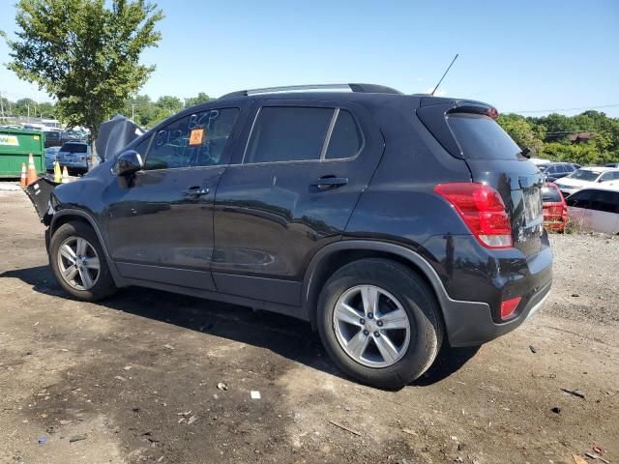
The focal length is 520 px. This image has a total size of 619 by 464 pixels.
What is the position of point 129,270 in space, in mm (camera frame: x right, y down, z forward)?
(-1558, 330, 4480)

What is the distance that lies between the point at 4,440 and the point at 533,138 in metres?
81.0

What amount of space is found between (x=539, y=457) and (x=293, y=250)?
6.10ft

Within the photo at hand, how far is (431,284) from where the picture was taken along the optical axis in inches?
122

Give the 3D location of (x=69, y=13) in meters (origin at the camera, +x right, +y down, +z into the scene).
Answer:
(-8.01, -7.30, 17.30)

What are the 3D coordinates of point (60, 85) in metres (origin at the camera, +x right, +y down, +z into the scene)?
(-8.74, -5.14, 18.20)

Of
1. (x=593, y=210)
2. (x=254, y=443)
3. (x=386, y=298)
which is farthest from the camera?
(x=593, y=210)

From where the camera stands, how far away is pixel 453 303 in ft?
9.95

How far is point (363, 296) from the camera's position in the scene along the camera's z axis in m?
3.30

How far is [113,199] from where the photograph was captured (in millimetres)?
4516

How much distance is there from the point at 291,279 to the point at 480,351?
63.6 inches

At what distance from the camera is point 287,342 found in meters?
4.05

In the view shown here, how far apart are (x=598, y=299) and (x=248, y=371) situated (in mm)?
4067

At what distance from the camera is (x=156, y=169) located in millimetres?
4340

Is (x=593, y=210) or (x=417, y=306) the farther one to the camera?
(x=593, y=210)

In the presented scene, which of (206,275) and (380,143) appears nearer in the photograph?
(380,143)

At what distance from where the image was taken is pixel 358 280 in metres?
3.28

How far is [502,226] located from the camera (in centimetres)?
302

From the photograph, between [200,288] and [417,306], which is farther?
[200,288]

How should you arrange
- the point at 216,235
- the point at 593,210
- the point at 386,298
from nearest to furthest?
the point at 386,298
the point at 216,235
the point at 593,210

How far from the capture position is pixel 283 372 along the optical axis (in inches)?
139

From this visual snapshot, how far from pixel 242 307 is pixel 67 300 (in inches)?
66.8

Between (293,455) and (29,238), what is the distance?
6.92 meters
